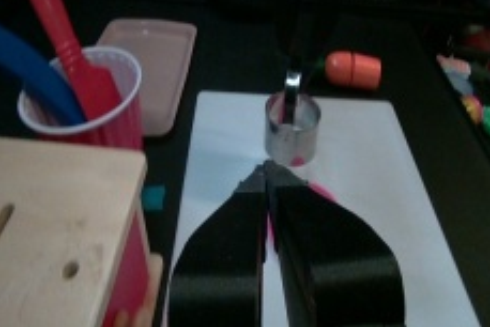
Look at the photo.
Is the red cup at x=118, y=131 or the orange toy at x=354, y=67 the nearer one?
The red cup is nearer the lens.
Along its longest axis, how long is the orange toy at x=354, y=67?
Maybe 7.2 centimetres.
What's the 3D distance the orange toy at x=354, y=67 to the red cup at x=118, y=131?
Looks like 31.7 centimetres.
